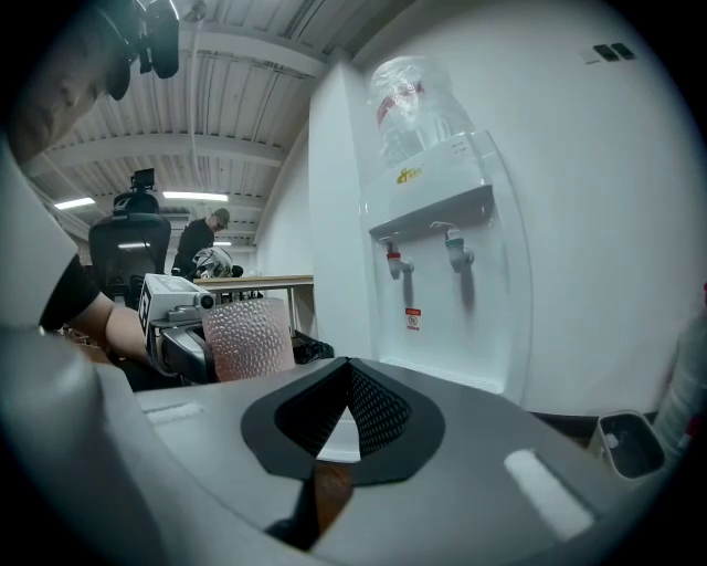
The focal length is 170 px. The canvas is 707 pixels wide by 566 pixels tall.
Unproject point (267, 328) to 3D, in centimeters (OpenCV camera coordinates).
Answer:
(-6.4, 3.8, 11.5)

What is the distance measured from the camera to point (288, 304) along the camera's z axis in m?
2.198

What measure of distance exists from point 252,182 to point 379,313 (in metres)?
3.860

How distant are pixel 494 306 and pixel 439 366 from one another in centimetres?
15.1

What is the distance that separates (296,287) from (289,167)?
1.803 meters

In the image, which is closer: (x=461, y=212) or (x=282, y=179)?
(x=461, y=212)

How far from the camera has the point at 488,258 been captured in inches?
8.19

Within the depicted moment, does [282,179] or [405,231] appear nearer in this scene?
[405,231]

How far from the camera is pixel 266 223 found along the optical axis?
3.434m

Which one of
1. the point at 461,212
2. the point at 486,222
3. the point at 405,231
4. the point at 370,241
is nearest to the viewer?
the point at 486,222

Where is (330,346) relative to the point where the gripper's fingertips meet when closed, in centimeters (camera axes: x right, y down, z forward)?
(-11.4, 33.5, 79.6)

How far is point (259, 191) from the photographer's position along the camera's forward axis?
321.4cm

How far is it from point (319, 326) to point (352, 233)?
639mm

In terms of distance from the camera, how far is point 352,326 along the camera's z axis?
76.8 cm

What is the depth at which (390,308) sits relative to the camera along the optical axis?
356 mm

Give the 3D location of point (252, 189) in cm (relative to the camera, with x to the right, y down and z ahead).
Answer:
(-217.5, -193.5, 307.8)

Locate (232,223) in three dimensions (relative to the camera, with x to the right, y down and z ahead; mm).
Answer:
(-3593, -1634, 4263)

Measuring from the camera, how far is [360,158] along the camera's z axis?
704 mm

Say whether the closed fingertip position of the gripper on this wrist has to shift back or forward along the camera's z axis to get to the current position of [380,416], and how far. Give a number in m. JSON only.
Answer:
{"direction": "back", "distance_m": 0.040}

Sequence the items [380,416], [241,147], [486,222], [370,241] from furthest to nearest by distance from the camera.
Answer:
[241,147] → [370,241] → [486,222] → [380,416]

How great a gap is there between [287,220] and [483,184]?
2.438m

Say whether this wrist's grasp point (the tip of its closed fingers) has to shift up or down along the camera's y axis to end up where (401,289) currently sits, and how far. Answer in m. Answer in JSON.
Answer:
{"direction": "up", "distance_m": 0.030}

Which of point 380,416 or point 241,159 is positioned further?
point 241,159

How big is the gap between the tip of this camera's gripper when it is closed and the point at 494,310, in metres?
0.237

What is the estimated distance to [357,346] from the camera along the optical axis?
2.467ft

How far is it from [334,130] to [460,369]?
1.253m

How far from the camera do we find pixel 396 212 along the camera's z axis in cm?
29.8
